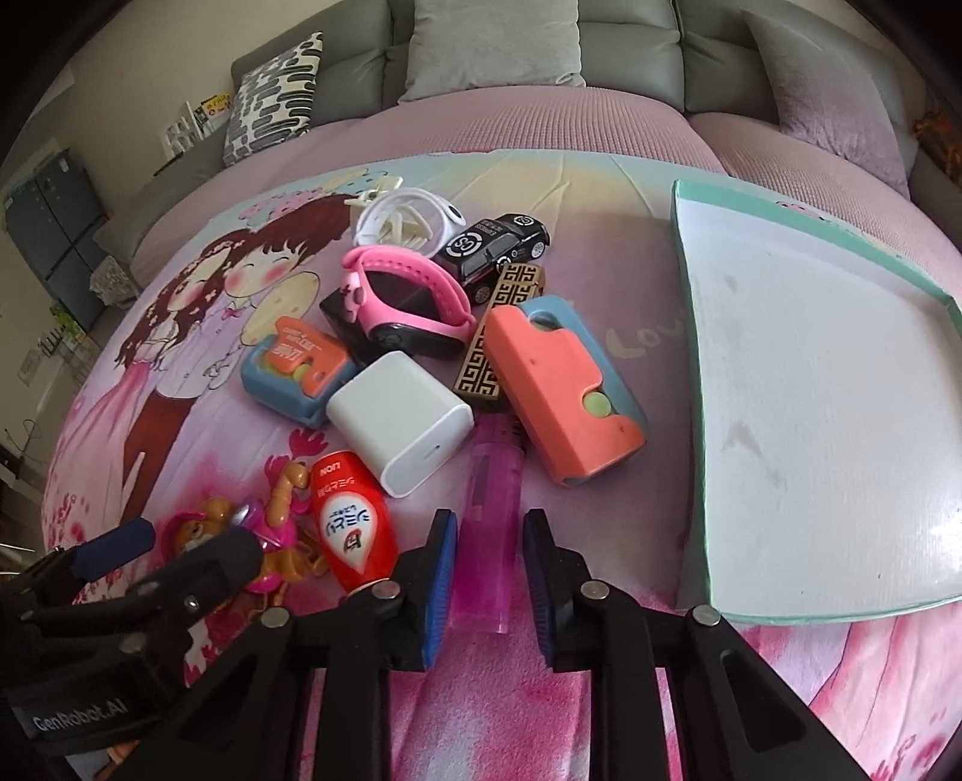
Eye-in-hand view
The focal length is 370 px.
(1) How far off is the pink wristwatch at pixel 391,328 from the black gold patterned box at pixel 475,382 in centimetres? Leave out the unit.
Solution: 4.0
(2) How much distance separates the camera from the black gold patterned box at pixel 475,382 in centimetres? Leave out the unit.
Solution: 14.6
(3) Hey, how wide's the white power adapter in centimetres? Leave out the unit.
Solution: 3.9
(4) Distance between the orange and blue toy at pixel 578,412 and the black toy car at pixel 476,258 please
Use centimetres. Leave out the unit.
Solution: 10.0
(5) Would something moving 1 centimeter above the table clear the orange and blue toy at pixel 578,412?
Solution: no
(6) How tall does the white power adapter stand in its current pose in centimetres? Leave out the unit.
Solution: 2.2
